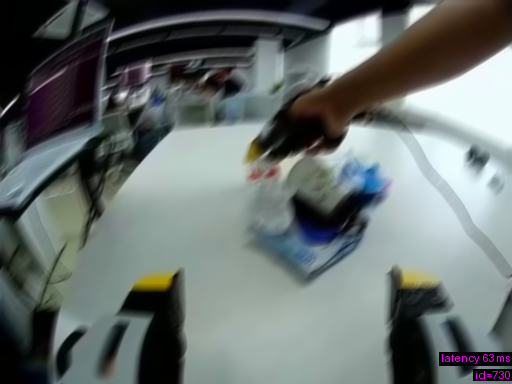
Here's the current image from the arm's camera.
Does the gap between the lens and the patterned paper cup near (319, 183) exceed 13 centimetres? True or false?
True.

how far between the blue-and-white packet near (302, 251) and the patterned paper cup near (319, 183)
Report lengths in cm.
9.4 centimetres.

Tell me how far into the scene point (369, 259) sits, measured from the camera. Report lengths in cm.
21.9 centimetres.

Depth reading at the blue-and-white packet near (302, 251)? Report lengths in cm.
23.7 centimetres.

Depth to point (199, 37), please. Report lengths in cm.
422.2 centimetres.

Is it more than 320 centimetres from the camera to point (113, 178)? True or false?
False.

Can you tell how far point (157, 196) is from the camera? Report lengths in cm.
37.5 centimetres.

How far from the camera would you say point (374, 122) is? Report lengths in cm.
247.9 centimetres.

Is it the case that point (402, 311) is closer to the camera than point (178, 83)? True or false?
True.

